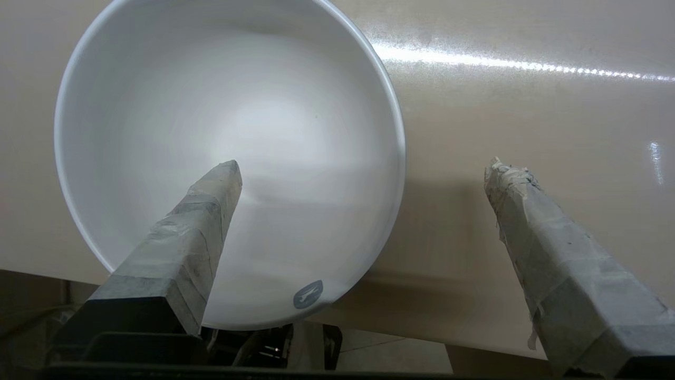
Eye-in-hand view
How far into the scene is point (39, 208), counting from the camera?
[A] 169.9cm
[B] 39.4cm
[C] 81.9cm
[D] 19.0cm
D
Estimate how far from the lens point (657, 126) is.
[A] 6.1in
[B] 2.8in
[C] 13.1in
A
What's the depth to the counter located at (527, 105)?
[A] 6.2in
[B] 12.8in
A
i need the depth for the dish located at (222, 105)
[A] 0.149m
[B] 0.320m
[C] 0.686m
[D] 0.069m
A
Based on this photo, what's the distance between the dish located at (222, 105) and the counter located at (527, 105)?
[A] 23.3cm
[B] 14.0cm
B
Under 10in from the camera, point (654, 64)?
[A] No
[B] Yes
B
